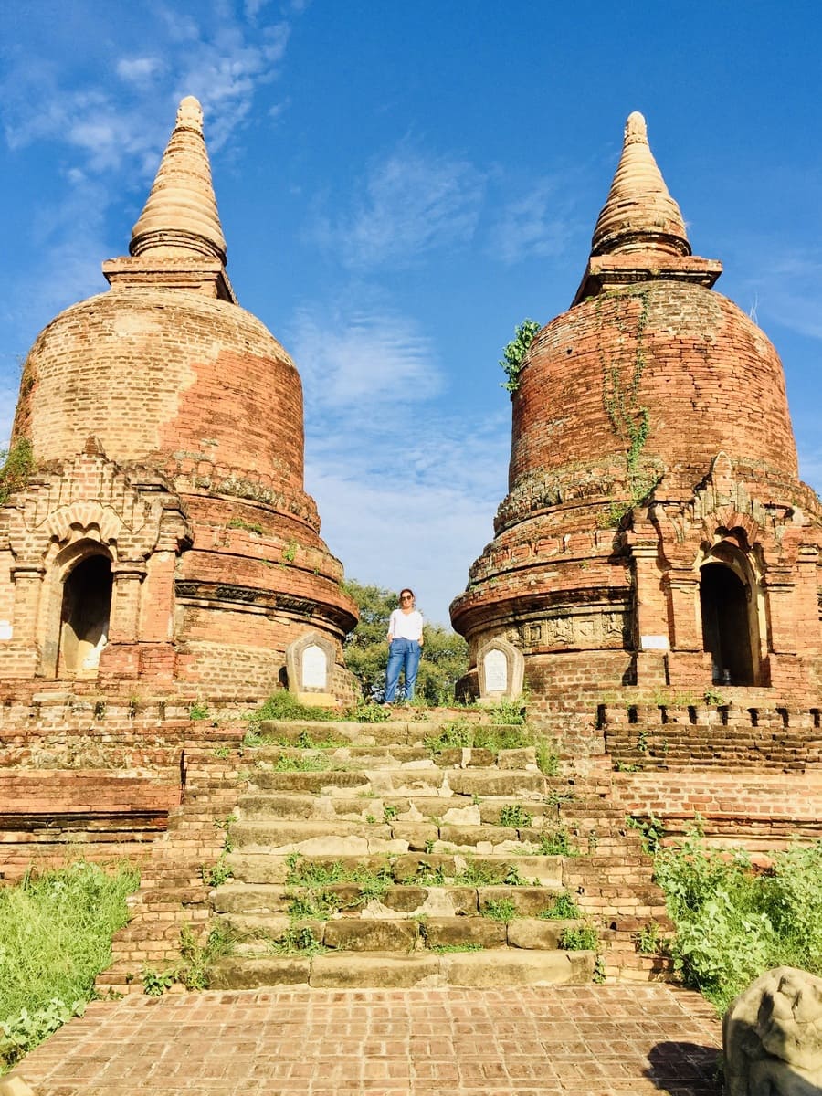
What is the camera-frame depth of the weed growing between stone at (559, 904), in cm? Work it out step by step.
Edge pixels: (539, 914), (579, 914)
Physical size parallel to the image plane: about 28.2 cm
Size in the image = 579 - 539 = 40 px
Focal length: about 920 px
Depth = focal length * physical size / size in the image = 920 * 28.2 / 40 = 648.6 cm
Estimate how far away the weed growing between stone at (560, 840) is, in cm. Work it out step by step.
Edge pixels: (539, 849), (577, 849)
Physical size parallel to the image plane: about 29.4 cm
Size in the image = 577 - 539 = 38 px
Depth = focal length * physical size / size in the image = 920 * 29.4 / 38 = 711.8 cm
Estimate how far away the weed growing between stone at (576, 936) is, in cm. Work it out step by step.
Edge pixels: (559, 939), (597, 939)
Physical size parallel to the image plane: about 26.1 cm
Size in the image = 597 - 559 = 38 px
Depth = focal length * physical size / size in the image = 920 * 26.1 / 38 = 631.9 cm
